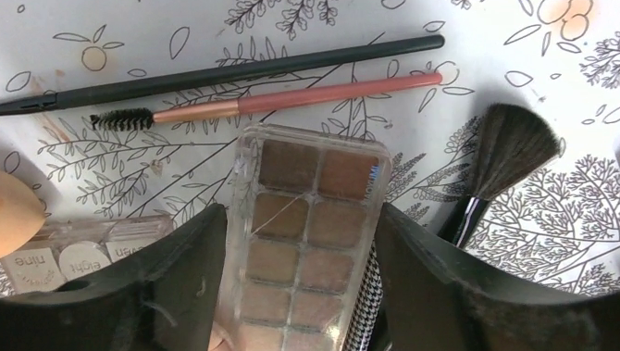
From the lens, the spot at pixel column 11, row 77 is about 131mm away.
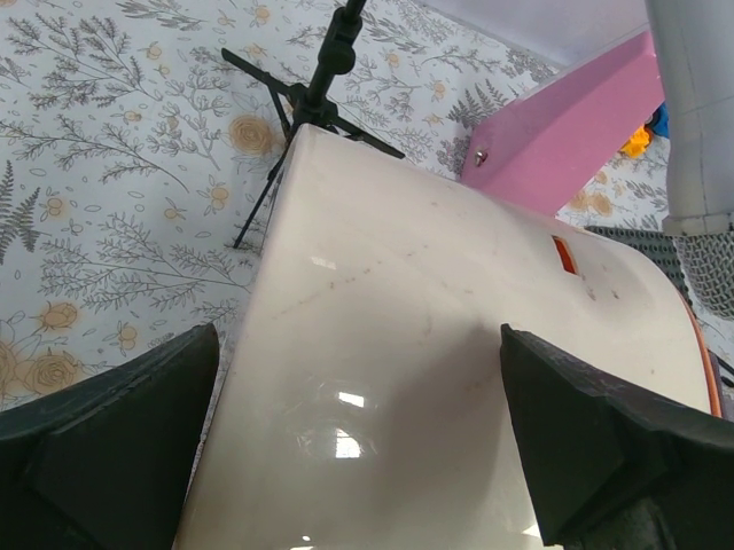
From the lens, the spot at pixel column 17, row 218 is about 341mm away.
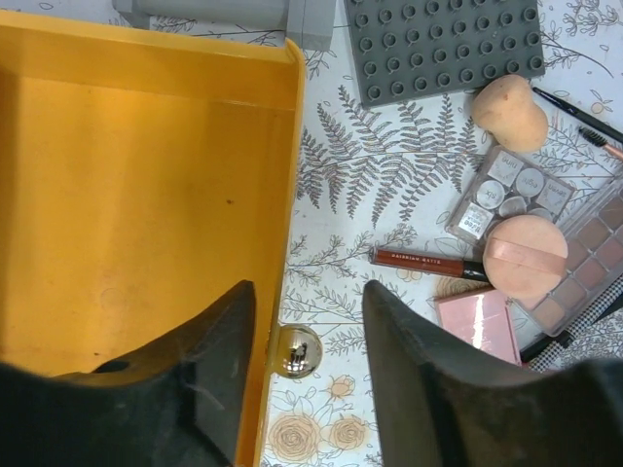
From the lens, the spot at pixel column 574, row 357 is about 315mm away.
